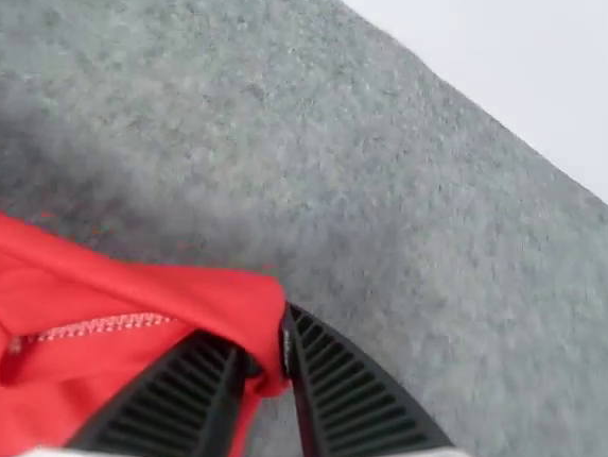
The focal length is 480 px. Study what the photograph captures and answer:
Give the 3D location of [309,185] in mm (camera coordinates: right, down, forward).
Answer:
(3, -25, 281)

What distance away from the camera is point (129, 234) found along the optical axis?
231 millimetres

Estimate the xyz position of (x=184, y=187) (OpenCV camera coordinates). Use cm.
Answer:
(-6.2, -2.1, 24.8)

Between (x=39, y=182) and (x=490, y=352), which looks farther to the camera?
(x=490, y=352)

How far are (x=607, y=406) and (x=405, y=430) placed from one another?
13.80 inches

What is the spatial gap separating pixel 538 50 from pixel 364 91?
4.40 inches

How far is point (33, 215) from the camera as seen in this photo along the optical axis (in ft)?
0.704

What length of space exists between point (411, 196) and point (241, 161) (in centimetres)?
11.7

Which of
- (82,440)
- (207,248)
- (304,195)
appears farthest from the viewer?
(304,195)

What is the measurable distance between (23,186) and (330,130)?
16.8cm

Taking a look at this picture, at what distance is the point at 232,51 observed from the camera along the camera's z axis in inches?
10.93

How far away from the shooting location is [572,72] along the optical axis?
310mm

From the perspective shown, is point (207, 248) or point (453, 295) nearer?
point (207, 248)

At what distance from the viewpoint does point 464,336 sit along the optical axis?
12.09 inches

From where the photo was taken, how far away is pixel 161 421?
0.086 m

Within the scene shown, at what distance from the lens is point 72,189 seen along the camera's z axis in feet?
0.736

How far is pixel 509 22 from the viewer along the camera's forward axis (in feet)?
0.971

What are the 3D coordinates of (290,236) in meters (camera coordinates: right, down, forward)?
(-0.008, 0.004, 0.269)

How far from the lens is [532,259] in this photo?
13.80 inches

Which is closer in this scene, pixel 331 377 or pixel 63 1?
pixel 331 377

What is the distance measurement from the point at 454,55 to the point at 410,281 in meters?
0.156

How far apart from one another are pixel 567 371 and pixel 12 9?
1.322 feet

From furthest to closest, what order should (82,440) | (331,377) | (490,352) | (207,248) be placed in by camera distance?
(490,352)
(207,248)
(331,377)
(82,440)
